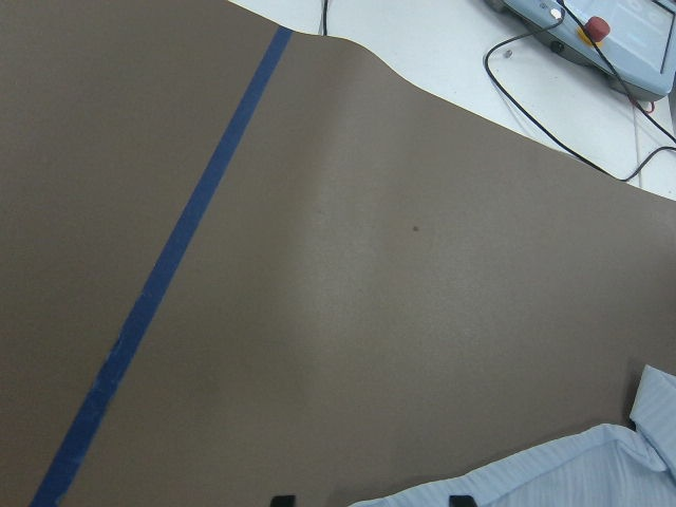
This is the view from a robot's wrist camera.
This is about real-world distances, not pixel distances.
measured distance the point at <390, 69> to the point at <205, 306> = 22.0 cm
deeper object, the point at <510, 365> vs the point at <390, 69> = The point at <390, 69>
the point at <602, 162> camera range = 55.3 cm
the point at <180, 17>–the point at <510, 365> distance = 29.2 cm
farther target (the point at <279, 372>, the point at <180, 17>) = The point at <180, 17>
the point at <602, 162> → the point at <227, 200> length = 46.5 cm
the point at <227, 200> observed depth = 26.4 cm
the point at <205, 306> depth value = 23.5 cm
